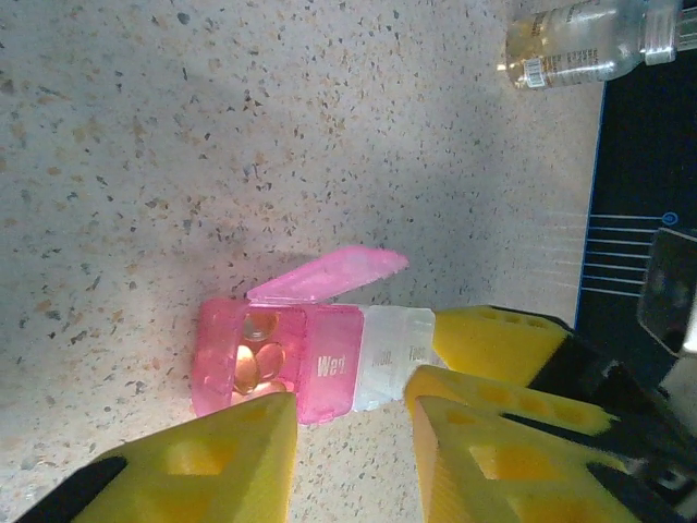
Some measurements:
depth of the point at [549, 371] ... 19.4cm
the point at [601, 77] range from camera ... 28.2cm
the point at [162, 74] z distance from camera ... 11.3cm
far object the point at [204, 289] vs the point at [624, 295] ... the point at [624, 295]
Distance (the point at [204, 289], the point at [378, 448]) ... 13.8cm
